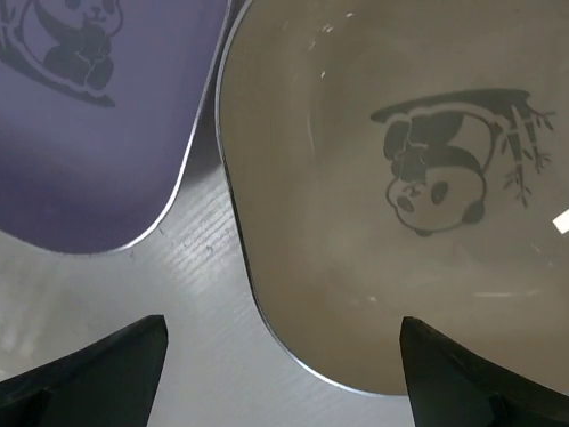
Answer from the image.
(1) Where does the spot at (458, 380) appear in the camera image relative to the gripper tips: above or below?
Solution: below
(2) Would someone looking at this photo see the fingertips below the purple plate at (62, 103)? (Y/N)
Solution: Y
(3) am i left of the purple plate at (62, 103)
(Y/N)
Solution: N
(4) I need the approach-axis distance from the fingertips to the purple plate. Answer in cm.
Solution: 7.7cm
